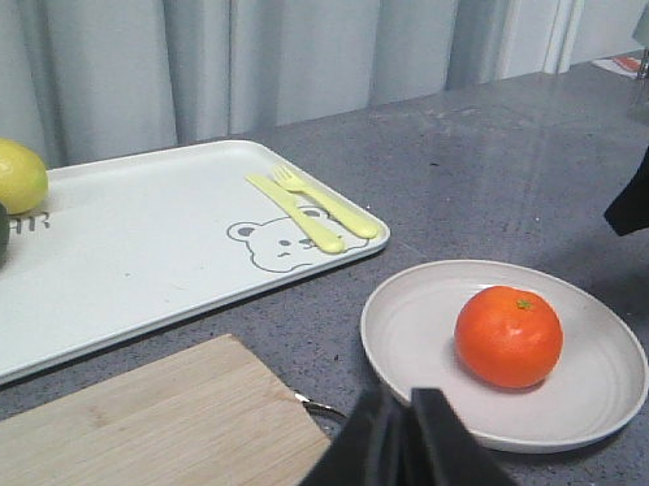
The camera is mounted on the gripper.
Drag the orange at (506, 335) horizontally toward the nearest side edge of the frame. Which of its sides is at the back, left or right? Answer: Left
If the camera wanted to lean toward the orange at (506, 335), which way would it lean, left or right? Answer: Right
